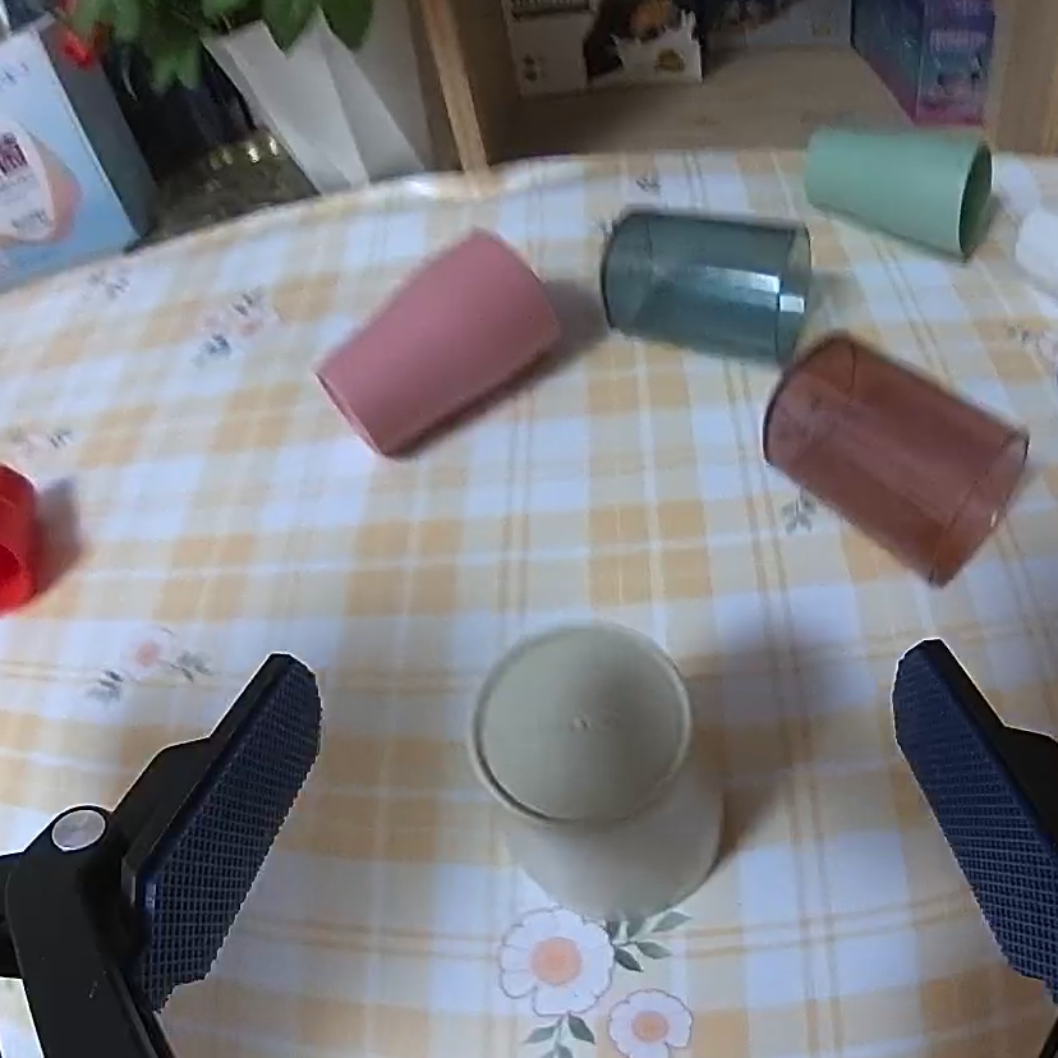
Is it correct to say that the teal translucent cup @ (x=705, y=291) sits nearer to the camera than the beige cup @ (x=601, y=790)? no
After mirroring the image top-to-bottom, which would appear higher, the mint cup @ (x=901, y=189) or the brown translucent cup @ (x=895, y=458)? the brown translucent cup
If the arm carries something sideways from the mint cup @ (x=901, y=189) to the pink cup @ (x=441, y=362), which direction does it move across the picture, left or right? left
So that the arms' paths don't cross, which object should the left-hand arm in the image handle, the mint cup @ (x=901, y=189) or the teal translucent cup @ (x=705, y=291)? the teal translucent cup
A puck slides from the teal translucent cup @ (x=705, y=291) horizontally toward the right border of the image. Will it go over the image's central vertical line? no
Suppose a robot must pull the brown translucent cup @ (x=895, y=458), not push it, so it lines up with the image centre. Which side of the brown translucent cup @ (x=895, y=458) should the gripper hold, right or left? left
